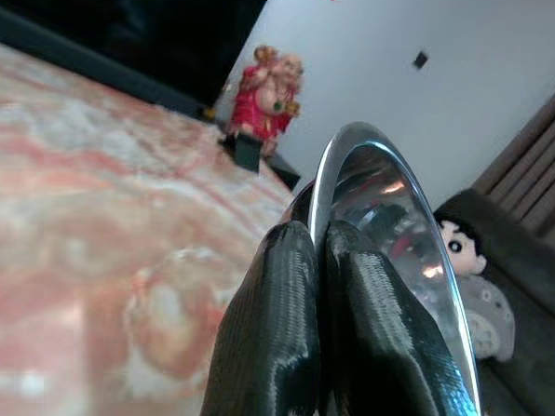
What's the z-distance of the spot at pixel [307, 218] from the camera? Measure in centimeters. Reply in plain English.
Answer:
From where the picture was taken, the spot at pixel [307, 218] is about 9.5 cm away.
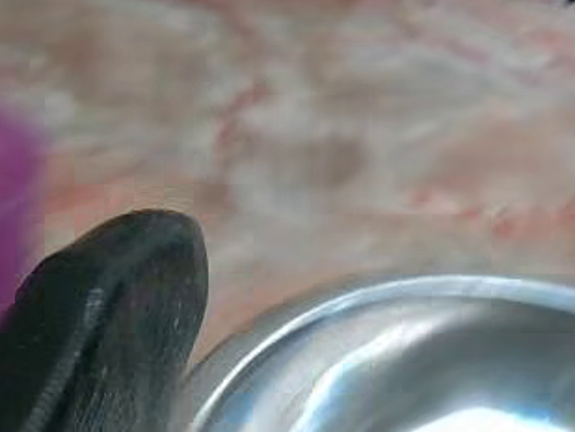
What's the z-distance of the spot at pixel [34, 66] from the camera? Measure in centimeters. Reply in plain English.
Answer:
From where the picture was taken, the spot at pixel [34, 66] is about 43.7 cm away.
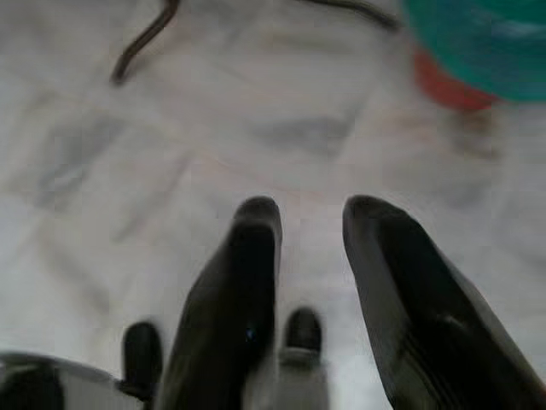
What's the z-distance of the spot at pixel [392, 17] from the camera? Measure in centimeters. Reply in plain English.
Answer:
From where the picture was taken, the spot at pixel [392, 17] is about 82.3 cm away.
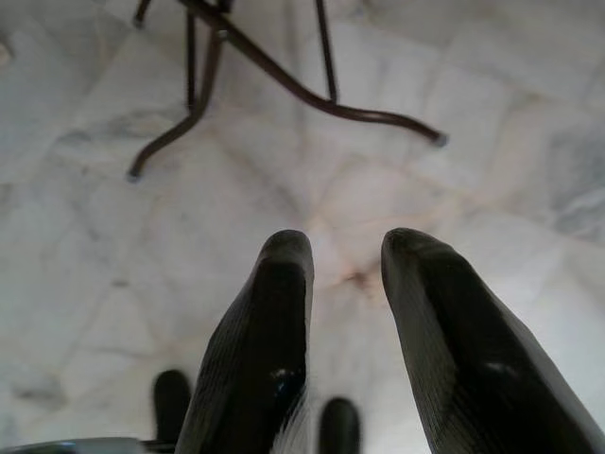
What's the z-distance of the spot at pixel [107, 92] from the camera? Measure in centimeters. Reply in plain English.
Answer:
From where the picture was taken, the spot at pixel [107, 92] is about 89.3 cm away.
